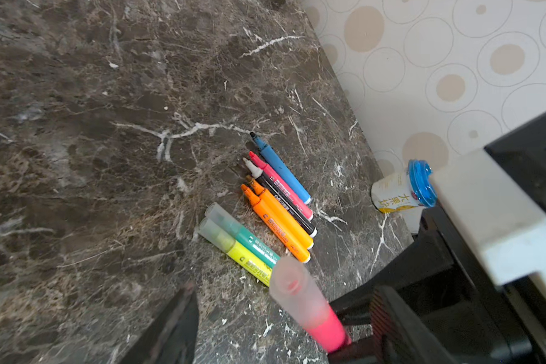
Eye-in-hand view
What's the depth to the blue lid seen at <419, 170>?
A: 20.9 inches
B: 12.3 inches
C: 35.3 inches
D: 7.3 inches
A: 20.9 inches
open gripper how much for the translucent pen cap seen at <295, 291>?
0.6 inches
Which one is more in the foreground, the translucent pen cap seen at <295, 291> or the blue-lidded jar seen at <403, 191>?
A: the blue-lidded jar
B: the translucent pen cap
B: the translucent pen cap
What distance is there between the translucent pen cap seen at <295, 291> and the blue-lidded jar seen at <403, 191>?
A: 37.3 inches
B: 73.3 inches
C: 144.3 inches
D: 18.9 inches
D: 18.9 inches
